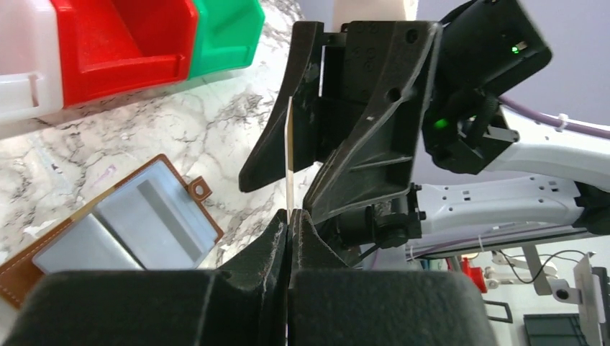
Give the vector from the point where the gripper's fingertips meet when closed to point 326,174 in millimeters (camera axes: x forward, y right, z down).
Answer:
(11, 17, -20)

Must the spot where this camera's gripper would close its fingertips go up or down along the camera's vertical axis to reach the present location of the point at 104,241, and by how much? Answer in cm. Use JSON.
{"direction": "down", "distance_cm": 2.9}

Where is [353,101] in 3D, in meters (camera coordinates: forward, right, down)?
(0.211, 0.031, -0.050)

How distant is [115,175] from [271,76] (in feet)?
1.019

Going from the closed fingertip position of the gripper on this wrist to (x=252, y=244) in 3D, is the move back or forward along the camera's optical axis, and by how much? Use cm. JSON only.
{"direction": "back", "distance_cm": 5.0}

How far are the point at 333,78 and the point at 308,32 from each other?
0.036 metres

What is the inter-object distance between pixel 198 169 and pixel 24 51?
0.171m

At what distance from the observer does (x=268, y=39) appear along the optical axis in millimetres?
526

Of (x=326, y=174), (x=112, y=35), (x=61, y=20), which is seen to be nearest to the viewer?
(x=326, y=174)

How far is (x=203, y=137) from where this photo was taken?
348 mm

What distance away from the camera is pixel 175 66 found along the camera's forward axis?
0.288 m

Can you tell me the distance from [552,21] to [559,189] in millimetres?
335

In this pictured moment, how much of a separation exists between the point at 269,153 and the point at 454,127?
0.172 m

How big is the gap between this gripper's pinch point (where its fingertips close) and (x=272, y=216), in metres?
0.267

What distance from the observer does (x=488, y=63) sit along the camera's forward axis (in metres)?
0.224

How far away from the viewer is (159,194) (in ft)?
0.897

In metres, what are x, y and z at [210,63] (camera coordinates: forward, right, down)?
(0.331, -0.104, -0.120)

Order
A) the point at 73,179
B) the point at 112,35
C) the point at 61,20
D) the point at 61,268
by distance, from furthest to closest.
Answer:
the point at 112,35, the point at 73,179, the point at 61,268, the point at 61,20

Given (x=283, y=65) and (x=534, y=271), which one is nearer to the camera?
(x=283, y=65)

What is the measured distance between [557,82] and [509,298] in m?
2.623

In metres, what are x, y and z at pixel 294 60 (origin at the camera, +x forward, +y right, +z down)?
(0.208, -0.009, -0.077)

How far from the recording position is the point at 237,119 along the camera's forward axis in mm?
404

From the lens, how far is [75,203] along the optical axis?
22.6 cm

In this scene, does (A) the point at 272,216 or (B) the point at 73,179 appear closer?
(B) the point at 73,179

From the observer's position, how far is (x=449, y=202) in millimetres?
438

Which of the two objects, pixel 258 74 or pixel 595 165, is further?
pixel 258 74

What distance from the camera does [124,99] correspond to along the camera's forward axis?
0.917ft
